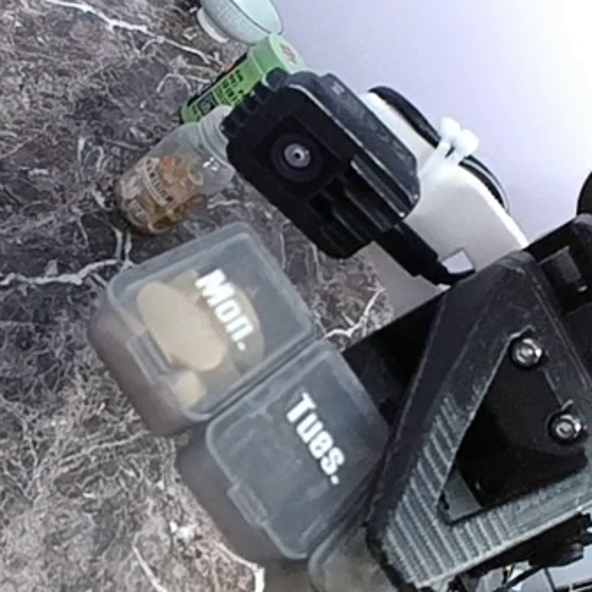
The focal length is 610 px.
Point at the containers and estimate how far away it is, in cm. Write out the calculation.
Position in the image: (252, 406)
Edge pixels: (243, 397), (335, 513)
Size in the image = sqrt((335 - 243)**2 + (513 - 397)**2) = 148 px
Physical size ~ 2.7 cm
Distance from the camera = focal length * physical size / size in the image = 610 * 2.7 / 148 = 11.1 cm
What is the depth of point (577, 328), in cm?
14.0
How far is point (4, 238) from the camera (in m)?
0.318
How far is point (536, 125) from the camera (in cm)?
64.0
